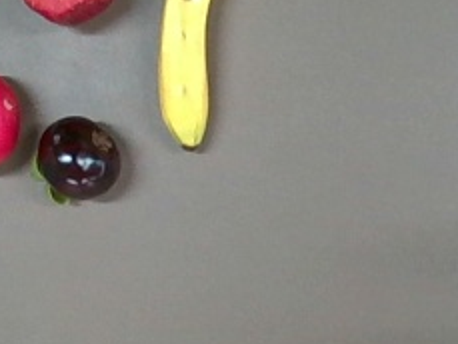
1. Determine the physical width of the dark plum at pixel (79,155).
Roughly 0.060 metres
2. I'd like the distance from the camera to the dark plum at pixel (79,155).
Roughly 0.547 metres
